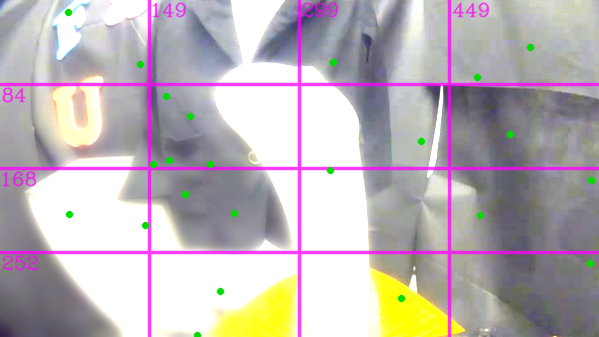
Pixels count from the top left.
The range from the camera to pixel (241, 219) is forty-four centimetres.
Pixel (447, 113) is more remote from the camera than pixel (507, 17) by forty-six centimetres.
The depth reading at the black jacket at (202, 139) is forty-one centimetres.
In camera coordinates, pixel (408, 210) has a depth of ninety-seven centimetres.
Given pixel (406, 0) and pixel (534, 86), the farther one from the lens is pixel (406, 0).
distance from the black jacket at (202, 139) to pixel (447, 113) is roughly eighty-six centimetres
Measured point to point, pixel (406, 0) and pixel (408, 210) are one hundred two centimetres apart.
